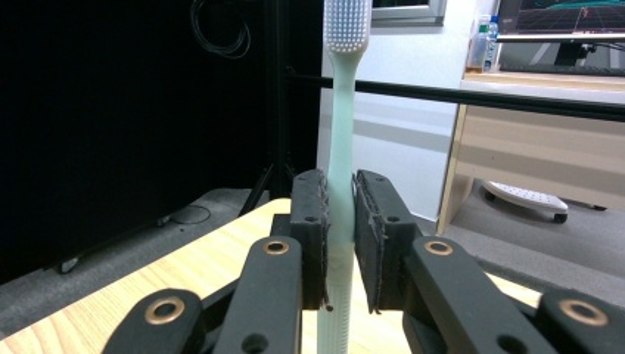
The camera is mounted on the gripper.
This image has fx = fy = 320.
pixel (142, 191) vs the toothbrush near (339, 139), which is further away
Pixel (142, 191)

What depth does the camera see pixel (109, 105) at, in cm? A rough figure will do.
About 113 centimeters

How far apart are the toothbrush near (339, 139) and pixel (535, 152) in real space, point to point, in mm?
About 1322 millimeters

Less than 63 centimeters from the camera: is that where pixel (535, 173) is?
No

